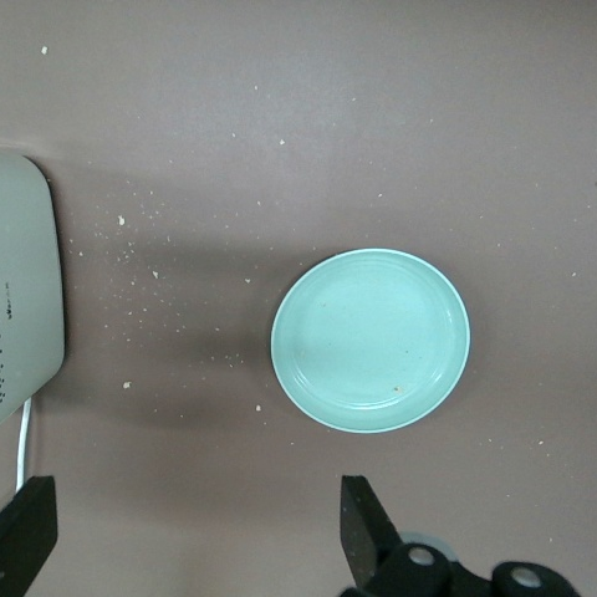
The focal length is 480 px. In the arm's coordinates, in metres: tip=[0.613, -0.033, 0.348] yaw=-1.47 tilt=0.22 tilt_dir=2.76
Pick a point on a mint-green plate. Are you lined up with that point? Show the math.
Mint-green plate: pixel (371, 340)
Spot straight below the gripper: (254, 268)
Gap right in the picture: about 0.123 m
Gap up in the picture: about -0.076 m
Picture right, in the arm's axes = (cos(yaw), sin(yaw)) = (cos(-1.47), sin(-1.47)) = (0.101, -0.995)
Picture up, in the arm's axes = (-sin(yaw), cos(yaw)) = (0.995, 0.101)
Move = gap right * picture right + gap up * picture up = 0.123 * (0.101, -0.995) + (-0.076) * (0.995, 0.101) = (-0.063, -0.130) m
New position = tip + move = (0.613, -0.033) + (-0.063, -0.130) = (0.550, -0.163) m
Length of the move = sqrt((-0.063)^2 + (-0.130)^2) = 0.144 m
Lined up (within 0.02 m)? 0.144 >= 0.02, so no
